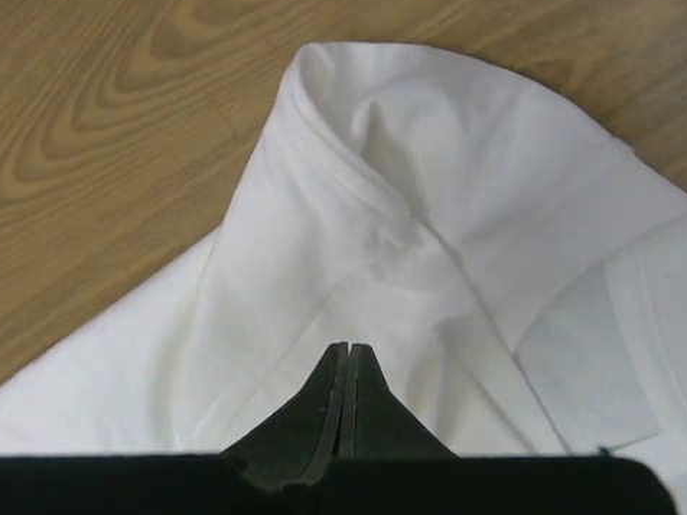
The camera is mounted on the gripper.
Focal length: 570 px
the spot at (286, 318) camera depth = 206 mm
distance the spot at (498, 52) to the spot at (42, 316) = 219 mm
camera depth of the spot at (179, 284) = 221 mm
